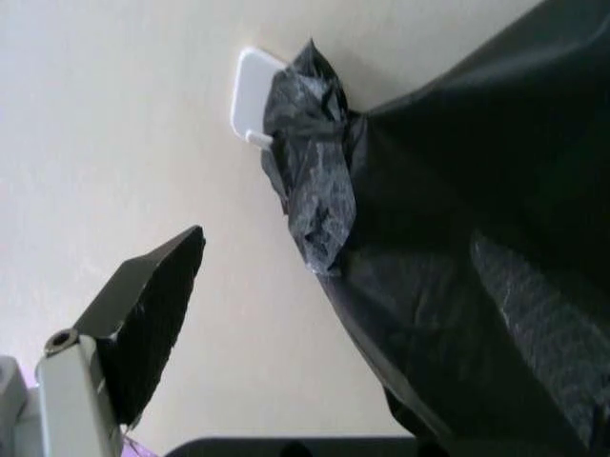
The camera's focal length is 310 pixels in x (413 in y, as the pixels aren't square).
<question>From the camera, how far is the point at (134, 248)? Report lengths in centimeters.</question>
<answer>34.1</answer>
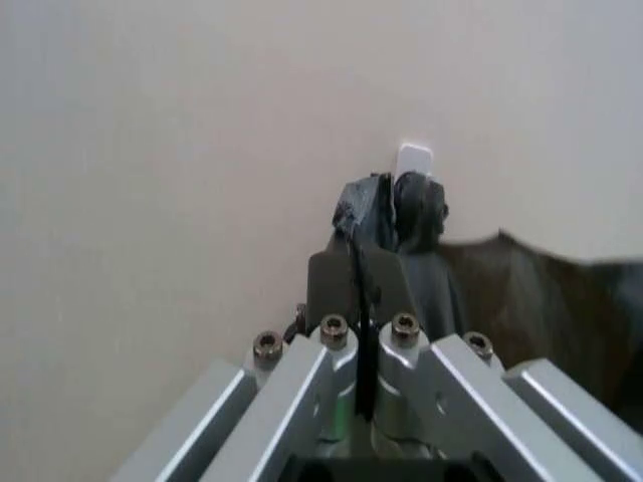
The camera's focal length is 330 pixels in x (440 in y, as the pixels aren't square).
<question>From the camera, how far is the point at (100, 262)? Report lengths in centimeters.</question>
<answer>35.3</answer>
